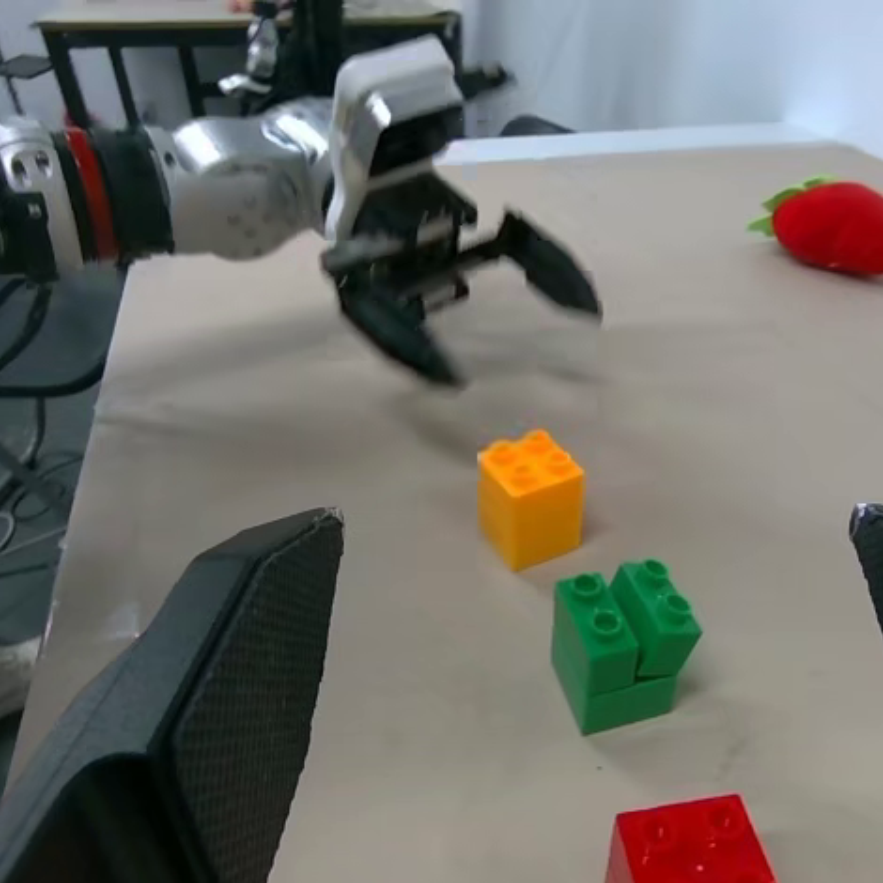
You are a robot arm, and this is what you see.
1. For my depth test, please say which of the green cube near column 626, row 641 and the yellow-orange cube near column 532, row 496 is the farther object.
yellow-orange cube
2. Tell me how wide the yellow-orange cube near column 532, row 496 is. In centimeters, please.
4.1
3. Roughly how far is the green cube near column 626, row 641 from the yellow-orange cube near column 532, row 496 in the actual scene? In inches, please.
2.9
